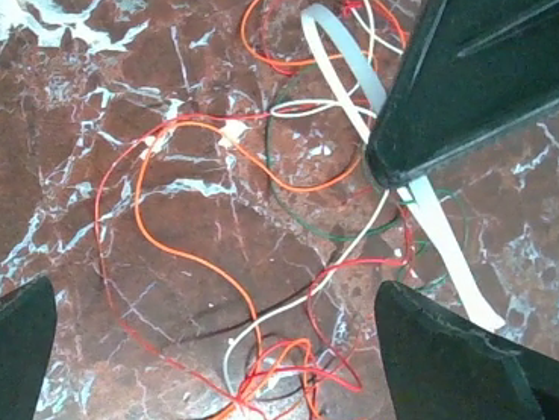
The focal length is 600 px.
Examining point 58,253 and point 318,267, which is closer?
point 58,253

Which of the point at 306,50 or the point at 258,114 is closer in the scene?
the point at 258,114

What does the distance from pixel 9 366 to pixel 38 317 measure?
0.067 ft

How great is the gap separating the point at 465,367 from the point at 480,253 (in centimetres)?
38.2

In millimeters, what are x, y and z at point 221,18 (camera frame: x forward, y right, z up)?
(356, -35, 115)

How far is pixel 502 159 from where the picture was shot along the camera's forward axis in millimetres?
486

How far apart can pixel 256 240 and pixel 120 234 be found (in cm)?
8.5

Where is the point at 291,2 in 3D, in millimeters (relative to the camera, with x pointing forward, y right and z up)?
(386, 7, 134)

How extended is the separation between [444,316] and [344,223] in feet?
0.902

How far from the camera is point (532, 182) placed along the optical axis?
50.4 cm

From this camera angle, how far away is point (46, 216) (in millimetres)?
290

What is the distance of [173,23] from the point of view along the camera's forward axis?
338mm

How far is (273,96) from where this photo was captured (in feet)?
1.221

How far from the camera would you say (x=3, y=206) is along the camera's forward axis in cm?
27.9

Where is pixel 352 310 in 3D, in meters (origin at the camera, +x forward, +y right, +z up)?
(0.392, 0.047, -0.065)

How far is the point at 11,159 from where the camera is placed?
28.3 centimetres

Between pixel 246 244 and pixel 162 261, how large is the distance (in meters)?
0.054

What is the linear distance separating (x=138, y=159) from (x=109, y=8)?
0.277 ft

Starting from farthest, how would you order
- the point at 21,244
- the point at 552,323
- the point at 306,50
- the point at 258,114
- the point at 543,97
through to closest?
the point at 552,323, the point at 306,50, the point at 258,114, the point at 21,244, the point at 543,97

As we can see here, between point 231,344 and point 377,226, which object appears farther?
point 377,226

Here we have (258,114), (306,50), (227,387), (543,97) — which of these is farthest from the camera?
(306,50)

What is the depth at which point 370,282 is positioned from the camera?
40.2 centimetres

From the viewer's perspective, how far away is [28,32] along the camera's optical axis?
29.2 centimetres
